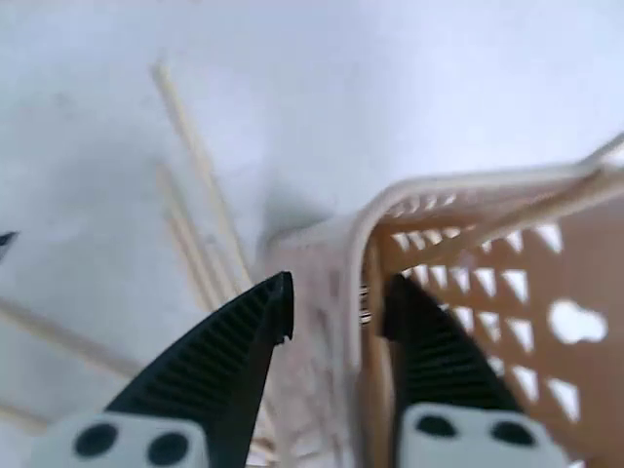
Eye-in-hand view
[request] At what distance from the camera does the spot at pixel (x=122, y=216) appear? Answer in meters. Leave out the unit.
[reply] 0.234
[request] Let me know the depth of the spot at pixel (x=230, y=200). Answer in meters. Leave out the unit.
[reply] 0.248
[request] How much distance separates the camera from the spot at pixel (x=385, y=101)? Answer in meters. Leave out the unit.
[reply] 0.270
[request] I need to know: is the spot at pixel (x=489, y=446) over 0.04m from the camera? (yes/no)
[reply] Yes
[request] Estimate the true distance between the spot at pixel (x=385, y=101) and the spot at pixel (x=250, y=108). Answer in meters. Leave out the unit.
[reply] 0.082
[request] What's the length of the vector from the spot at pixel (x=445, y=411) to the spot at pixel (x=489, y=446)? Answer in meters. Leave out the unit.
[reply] 0.009
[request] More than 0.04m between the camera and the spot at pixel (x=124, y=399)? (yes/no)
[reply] Yes
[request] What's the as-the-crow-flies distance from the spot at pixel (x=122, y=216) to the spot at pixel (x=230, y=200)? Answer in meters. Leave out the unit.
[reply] 0.057
